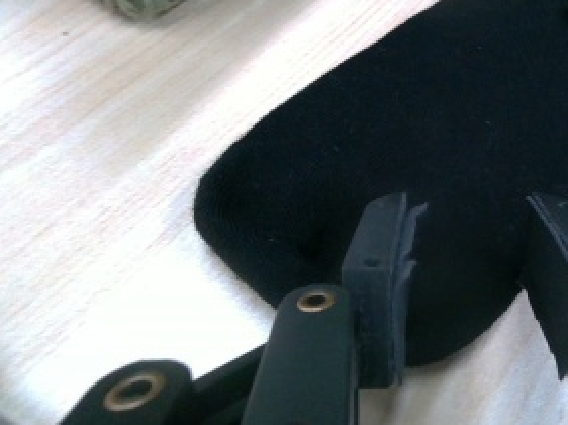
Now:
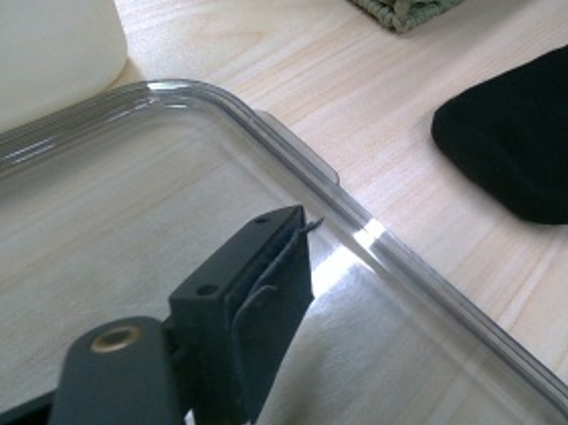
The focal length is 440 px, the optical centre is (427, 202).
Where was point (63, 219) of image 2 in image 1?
out of view
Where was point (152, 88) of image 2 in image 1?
out of view
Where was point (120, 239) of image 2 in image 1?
out of view
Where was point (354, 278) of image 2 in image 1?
out of view
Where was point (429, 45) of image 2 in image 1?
[203, 35]
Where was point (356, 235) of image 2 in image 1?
out of view
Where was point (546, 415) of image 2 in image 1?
out of view
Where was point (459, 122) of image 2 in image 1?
[242, 180]
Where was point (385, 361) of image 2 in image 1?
out of view
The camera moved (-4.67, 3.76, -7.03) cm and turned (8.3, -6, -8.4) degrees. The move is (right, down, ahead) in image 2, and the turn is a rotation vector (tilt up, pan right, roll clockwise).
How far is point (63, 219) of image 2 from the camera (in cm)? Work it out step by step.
Same point in image 1: out of view, so can't triangulate
Estimated depth ~ 12.8 cm
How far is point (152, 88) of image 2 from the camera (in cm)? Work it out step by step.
Same point in image 1: out of view, so can't triangulate
Estimated depth ~ 15.9 cm
